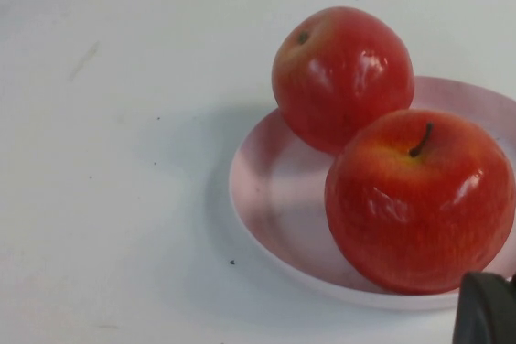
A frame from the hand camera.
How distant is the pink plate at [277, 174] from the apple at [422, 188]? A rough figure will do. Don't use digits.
eleven centimetres
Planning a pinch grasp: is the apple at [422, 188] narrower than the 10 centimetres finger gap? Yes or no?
yes
